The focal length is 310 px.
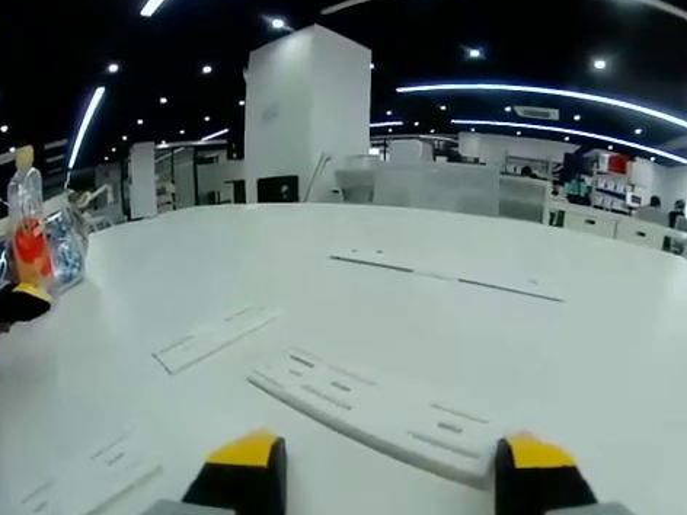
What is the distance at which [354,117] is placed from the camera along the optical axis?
3.116m

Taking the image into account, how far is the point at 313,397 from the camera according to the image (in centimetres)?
15.2

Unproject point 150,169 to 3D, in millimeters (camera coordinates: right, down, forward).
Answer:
(-3969, -1886, 5209)

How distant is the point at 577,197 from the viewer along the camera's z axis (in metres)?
4.007

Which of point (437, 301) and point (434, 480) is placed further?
point (437, 301)

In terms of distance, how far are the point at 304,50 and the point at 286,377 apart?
3130mm

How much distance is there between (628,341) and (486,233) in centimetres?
45.2

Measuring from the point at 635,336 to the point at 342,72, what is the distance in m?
3.338

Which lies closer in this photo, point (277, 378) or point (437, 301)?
point (277, 378)

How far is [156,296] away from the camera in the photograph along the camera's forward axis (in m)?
0.313

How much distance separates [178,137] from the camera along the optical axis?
5362mm

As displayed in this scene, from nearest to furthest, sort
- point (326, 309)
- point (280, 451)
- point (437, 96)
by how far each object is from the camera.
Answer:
point (280, 451)
point (326, 309)
point (437, 96)

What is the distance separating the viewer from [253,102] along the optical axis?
288.7cm

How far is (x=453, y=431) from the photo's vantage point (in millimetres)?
120

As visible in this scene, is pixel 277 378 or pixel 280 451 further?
pixel 277 378

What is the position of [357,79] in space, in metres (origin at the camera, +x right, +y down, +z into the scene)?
(0.083, -1.989, 3.003)

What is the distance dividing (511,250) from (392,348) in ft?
1.169

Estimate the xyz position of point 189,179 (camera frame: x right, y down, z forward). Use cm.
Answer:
(-328.0, -170.9, 582.0)

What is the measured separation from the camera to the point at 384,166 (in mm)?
1206

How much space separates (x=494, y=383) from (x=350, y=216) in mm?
716

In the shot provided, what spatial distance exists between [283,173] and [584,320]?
9.670 ft

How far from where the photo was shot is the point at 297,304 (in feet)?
0.899

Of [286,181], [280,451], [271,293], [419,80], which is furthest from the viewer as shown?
[419,80]
